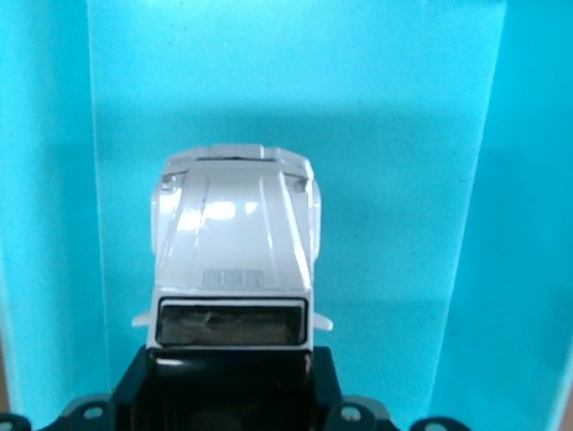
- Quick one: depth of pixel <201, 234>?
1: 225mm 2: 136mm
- 2: 136mm
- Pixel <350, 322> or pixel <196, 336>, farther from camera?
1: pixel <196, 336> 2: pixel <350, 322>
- 2: pixel <350, 322>
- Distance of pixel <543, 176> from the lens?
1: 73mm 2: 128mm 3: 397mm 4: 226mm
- 4: 226mm
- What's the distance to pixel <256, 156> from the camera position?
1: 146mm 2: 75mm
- 1: 146mm
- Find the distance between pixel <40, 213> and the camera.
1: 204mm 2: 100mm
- 1: 204mm
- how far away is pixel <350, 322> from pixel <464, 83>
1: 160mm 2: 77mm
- 1: 160mm
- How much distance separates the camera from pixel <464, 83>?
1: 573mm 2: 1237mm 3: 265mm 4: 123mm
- 3: 265mm
